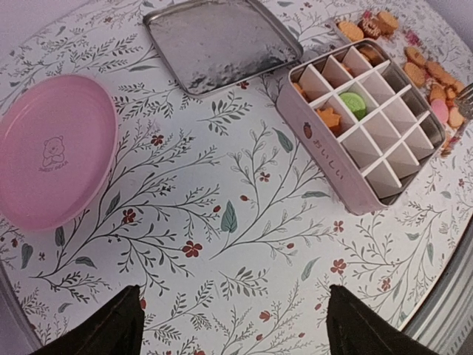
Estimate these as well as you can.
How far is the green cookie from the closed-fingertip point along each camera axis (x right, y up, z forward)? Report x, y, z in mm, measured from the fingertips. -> (142, 138, 176)
